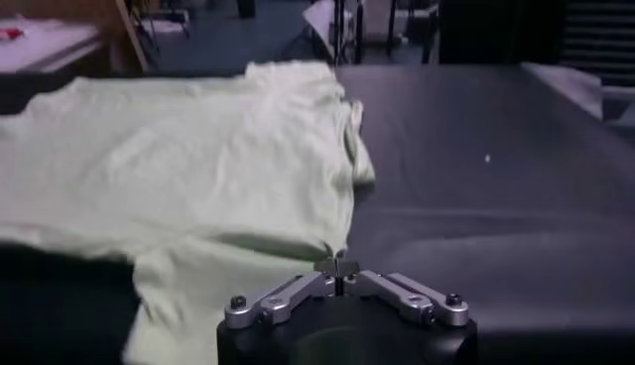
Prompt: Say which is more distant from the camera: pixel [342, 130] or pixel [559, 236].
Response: Pixel [342, 130].

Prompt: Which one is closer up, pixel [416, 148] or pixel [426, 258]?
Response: Pixel [426, 258].

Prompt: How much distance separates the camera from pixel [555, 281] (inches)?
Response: ~10.8 in.

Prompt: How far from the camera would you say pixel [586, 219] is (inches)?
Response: ~12.9 in.

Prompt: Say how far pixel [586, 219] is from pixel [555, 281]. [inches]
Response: ~4.0 in.

